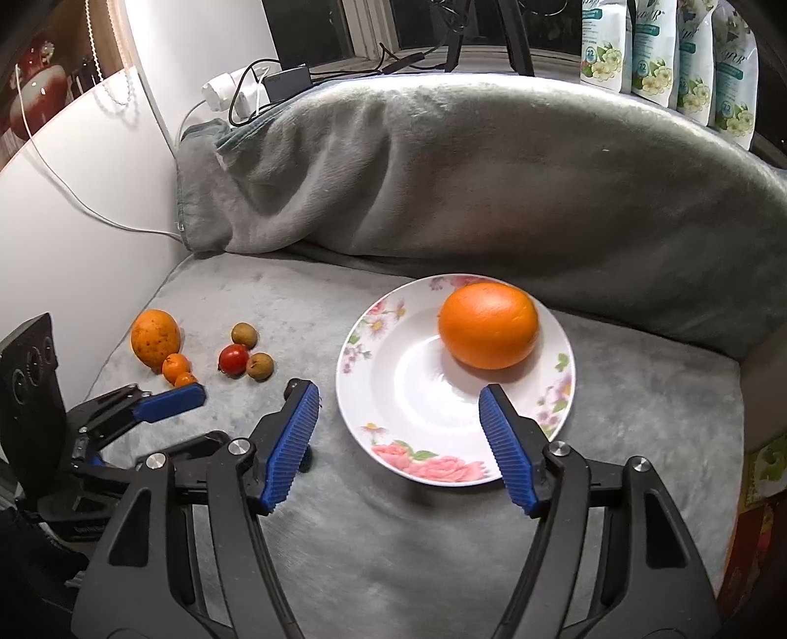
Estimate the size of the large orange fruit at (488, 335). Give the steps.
Physical size ≈ 6.3 cm
Opposite edges: (488, 281), (488, 369)
Apparent size = 369 − 281 = 88 px
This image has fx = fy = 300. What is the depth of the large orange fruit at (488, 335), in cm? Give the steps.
Distance from the camera = focal length × physical size / apparent size = 300 × 6.3 / 88 = 21.5 cm
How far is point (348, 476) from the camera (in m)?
0.20
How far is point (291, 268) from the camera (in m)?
0.37
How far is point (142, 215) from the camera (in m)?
0.36
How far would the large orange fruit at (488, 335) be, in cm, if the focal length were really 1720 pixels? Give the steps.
Distance from the camera = focal length × physical size / apparent size = 1720 × 6.3 / 88 = 123.1 cm
